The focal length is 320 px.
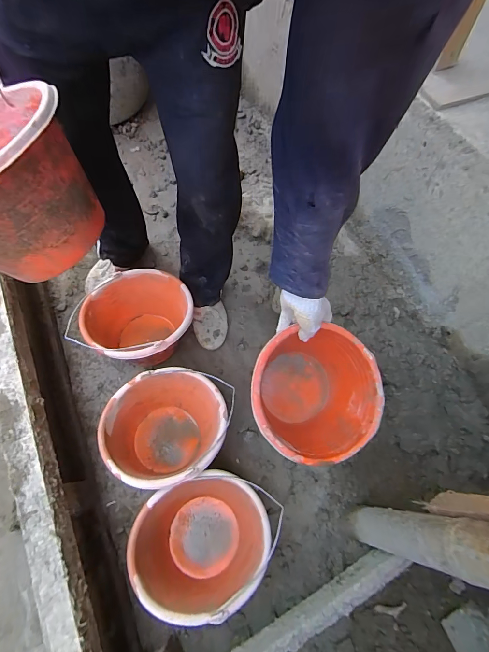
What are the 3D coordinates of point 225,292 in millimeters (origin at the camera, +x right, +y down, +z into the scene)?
(-58, -100, 979)

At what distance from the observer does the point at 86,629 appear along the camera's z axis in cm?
48.0

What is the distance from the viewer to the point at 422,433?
811 millimetres

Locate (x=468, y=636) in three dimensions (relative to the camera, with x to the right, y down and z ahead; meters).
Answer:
(0.464, 0.643, 0.669)

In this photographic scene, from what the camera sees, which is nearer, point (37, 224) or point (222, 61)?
point (37, 224)

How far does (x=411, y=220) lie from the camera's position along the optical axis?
0.834 m

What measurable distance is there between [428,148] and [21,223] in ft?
2.662

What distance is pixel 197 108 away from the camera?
0.445m

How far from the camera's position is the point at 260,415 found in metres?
0.559

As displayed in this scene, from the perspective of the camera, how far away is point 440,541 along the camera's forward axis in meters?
0.422

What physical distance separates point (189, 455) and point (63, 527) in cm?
30.1

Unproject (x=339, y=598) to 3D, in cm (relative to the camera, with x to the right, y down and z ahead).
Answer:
(17.0, 48.5, 57.6)

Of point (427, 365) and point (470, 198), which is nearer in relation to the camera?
point (470, 198)

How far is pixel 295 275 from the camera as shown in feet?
1.518

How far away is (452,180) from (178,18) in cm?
62.4

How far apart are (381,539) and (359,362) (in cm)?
32.0

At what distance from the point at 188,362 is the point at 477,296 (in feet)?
2.356

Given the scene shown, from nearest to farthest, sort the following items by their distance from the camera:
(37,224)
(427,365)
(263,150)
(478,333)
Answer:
(37,224)
(478,333)
(427,365)
(263,150)

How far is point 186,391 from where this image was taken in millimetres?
772

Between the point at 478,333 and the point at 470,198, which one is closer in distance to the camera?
the point at 470,198

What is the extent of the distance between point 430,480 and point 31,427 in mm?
882

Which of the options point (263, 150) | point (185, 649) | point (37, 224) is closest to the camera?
point (37, 224)

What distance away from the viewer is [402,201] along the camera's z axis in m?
0.836
